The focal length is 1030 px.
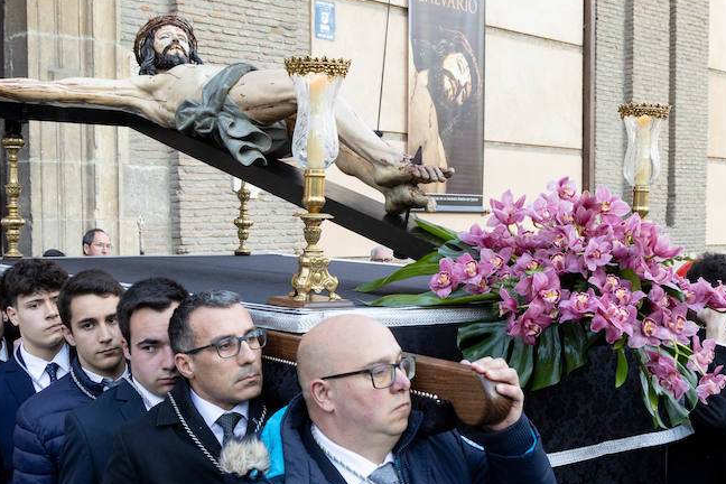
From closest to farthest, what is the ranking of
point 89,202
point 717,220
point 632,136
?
1. point 632,136
2. point 89,202
3. point 717,220

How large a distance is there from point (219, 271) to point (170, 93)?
908 millimetres

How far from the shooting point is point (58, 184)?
912 cm

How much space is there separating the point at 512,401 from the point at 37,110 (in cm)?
351

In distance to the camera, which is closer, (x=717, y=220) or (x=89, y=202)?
(x=89, y=202)

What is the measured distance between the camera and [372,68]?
37.6 ft

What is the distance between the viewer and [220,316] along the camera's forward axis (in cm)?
262

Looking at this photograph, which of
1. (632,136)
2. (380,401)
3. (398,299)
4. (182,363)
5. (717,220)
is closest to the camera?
(380,401)

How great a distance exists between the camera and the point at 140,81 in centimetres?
493

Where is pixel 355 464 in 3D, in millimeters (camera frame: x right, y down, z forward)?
(-17, 495, 2286)

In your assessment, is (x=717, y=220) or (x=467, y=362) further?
(x=717, y=220)

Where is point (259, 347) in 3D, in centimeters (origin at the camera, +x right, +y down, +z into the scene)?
(-27, 28, 269)

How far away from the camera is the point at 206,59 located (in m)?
9.69

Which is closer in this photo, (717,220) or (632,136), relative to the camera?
(632,136)

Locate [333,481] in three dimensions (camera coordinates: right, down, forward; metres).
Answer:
(-0.06, 0.52, 2.22)

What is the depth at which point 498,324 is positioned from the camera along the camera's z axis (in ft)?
10.4

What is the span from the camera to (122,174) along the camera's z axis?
9457 millimetres

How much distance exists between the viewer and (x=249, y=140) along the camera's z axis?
14.6 feet

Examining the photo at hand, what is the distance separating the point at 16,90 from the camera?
189 inches

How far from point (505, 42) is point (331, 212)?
9531 millimetres

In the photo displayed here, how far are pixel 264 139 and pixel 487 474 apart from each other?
2289 millimetres

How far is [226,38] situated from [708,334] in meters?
7.35

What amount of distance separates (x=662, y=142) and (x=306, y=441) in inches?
561
